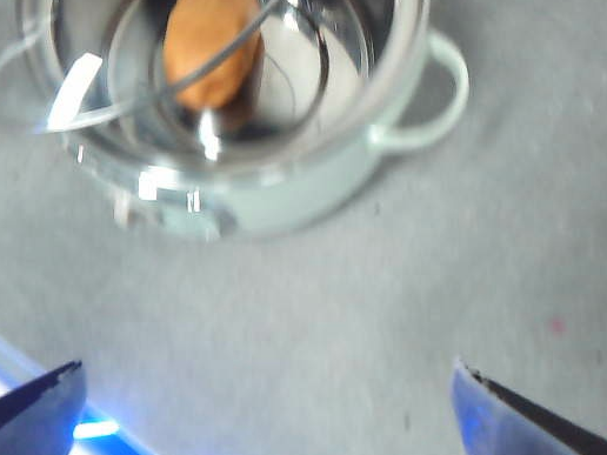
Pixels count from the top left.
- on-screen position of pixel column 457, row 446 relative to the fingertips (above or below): Below.
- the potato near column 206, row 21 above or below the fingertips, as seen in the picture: Above.
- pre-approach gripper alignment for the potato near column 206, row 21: 0.046 m to the left; 0.099 m up.
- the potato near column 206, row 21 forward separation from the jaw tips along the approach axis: 0.259 m.
